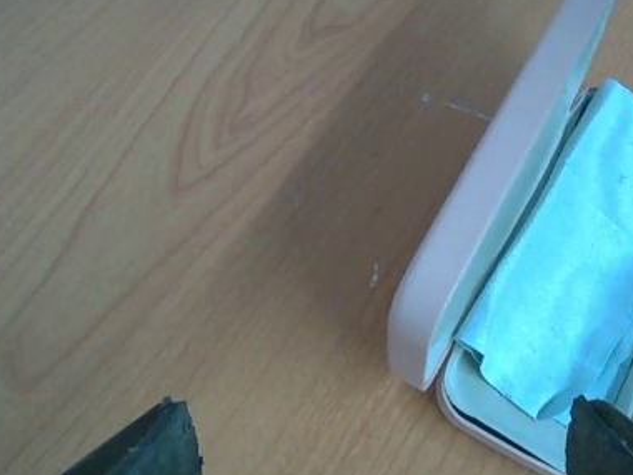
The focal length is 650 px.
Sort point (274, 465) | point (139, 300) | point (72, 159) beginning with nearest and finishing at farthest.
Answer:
point (274, 465), point (139, 300), point (72, 159)

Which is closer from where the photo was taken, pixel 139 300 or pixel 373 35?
pixel 139 300

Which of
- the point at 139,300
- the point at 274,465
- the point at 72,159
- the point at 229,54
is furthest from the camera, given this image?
the point at 229,54

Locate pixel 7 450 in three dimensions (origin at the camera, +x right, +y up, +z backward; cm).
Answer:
(-10.3, -7.1, -23.0)

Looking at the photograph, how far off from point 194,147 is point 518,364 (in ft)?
0.518

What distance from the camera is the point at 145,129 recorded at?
283 millimetres

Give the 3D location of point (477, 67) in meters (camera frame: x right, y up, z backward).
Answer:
(0.077, 0.081, -0.302)

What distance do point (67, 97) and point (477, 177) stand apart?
0.627 ft

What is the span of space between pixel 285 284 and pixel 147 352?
56 millimetres

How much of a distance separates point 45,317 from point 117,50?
12.5cm

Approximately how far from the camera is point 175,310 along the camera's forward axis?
0.251m

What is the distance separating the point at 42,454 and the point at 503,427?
15.7 cm

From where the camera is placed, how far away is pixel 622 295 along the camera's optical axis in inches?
9.82

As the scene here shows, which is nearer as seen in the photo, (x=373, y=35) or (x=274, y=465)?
(x=274, y=465)

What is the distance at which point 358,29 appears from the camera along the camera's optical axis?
30.9cm

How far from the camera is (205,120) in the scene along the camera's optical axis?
28.6cm

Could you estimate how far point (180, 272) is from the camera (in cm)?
25.7

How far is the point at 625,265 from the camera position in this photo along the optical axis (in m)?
0.254

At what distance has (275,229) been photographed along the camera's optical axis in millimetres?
265

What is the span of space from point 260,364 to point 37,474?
81 millimetres

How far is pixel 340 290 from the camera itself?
0.256 meters

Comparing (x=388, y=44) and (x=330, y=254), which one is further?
(x=388, y=44)

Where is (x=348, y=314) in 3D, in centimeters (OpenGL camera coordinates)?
(1.3, -2.9, -25.2)
